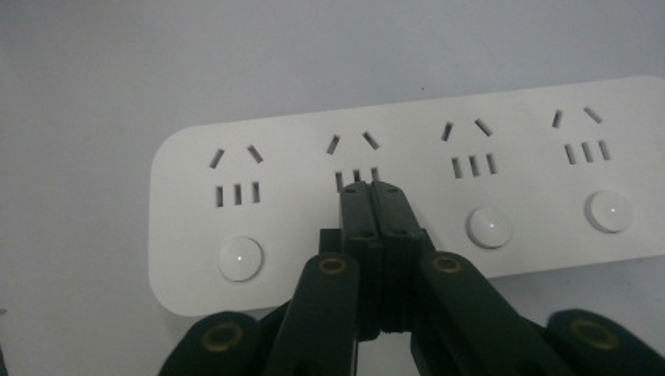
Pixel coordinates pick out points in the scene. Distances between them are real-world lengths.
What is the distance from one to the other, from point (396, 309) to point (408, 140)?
0.068 m

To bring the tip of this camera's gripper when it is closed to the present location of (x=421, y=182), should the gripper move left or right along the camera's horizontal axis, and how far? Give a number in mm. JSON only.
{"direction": "right", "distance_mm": 23}

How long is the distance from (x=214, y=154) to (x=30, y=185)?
0.099 meters

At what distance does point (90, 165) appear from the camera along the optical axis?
157 millimetres

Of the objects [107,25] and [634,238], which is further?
[107,25]

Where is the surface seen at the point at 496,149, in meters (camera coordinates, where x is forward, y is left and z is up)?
(0.124, -0.060, 0.014)

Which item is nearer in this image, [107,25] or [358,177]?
[358,177]

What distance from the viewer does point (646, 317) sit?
0.137 meters

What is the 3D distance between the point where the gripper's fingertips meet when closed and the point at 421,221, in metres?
0.023

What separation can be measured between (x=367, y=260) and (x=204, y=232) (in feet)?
0.219

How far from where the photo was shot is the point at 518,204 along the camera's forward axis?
0.118 metres

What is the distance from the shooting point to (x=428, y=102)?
0.425 ft

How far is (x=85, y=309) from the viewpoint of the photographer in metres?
0.139

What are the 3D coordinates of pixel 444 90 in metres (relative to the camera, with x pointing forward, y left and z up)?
(0.167, -0.055, 0.048)

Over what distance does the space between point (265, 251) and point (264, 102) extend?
0.082 m

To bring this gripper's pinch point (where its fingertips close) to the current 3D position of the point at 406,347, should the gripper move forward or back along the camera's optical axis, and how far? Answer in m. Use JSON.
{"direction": "forward", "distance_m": 0.023}

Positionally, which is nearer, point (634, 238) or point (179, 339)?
point (634, 238)

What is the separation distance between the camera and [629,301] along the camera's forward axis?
0.456 feet

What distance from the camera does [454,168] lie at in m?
0.124

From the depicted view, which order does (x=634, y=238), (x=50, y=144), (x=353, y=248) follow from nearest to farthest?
(x=353, y=248) < (x=634, y=238) < (x=50, y=144)

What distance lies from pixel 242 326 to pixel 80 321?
4.83 inches

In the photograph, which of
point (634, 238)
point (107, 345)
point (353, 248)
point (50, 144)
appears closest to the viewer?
point (353, 248)

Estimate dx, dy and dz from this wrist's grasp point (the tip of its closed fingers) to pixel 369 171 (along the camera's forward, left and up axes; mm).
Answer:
(10, -5, 12)

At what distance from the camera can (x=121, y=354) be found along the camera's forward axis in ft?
0.442

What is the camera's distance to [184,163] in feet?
0.407

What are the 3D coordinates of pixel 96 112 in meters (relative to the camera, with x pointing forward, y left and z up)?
(0.164, 0.114, 0.037)

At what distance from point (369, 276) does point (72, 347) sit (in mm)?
135
